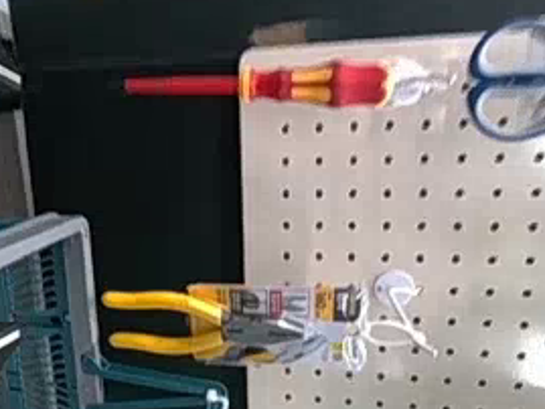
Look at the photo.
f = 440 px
The camera's distance to the spot at pixel (15,43) comes out to 463 mm.
The estimated depth of the white hook at (392,294) from the camera is 404 mm.
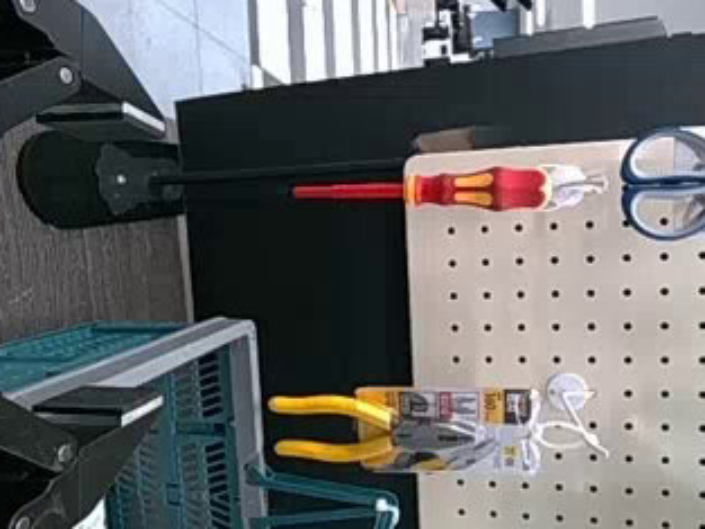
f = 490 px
The camera's distance to the pliers at (413,435) comes out to 372 mm.
The estimated depth of the spot at pixel (311,503) from the camera is 519 mm.
